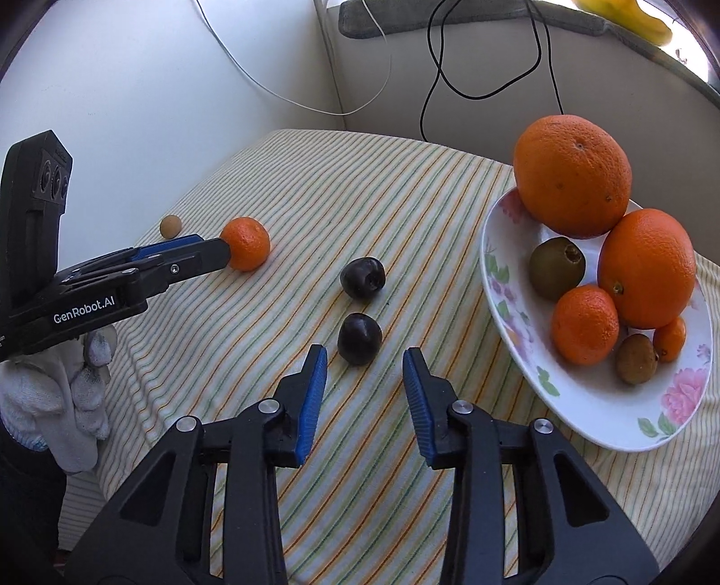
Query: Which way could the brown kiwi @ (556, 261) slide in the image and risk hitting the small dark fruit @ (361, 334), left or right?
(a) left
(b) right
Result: a
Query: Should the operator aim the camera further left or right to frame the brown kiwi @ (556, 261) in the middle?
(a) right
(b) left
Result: a
